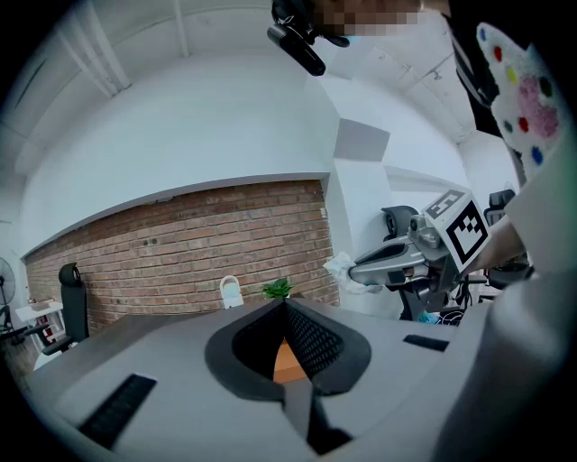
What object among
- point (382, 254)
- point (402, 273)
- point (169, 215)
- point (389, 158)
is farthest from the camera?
point (389, 158)

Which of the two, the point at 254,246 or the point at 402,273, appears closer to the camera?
the point at 402,273

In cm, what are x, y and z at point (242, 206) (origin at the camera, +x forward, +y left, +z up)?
(75.4, 26.2, 14.5)

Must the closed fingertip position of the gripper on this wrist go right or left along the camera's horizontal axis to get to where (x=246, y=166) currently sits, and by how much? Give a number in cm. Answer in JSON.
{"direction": "left", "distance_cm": 21.6}

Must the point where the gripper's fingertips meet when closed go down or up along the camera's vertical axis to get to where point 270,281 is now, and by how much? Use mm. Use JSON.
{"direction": "down", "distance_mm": 234}

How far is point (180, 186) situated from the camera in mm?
552

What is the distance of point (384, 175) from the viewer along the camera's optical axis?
0.783 m

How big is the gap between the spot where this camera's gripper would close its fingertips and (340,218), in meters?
0.710

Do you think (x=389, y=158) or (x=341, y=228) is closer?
(x=341, y=228)

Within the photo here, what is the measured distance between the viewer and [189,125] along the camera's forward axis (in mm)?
569

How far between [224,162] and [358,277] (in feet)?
2.399

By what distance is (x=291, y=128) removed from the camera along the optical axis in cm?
71.2

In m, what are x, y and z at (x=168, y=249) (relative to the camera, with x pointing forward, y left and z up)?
(0.635, 0.689, -0.105)

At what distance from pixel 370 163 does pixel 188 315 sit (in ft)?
4.781

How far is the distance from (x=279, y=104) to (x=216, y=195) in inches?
28.58

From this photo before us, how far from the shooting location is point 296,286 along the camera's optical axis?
31.06 inches

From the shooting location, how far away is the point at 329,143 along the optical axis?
0.674 m

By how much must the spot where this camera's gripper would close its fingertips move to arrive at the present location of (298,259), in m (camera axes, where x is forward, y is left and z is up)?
(0.696, -0.059, -0.116)

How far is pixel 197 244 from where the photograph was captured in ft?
2.232

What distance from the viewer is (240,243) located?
736 millimetres

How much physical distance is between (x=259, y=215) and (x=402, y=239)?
694 millimetres

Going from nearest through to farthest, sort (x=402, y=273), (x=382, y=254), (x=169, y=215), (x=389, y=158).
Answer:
(x=402, y=273), (x=382, y=254), (x=169, y=215), (x=389, y=158)

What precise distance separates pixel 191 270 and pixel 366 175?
46.25 inches

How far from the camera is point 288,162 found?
0.689m

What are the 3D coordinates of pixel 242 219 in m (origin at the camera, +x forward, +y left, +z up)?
(0.749, 0.254, 0.066)

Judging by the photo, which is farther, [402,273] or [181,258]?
[181,258]

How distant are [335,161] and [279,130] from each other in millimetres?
377
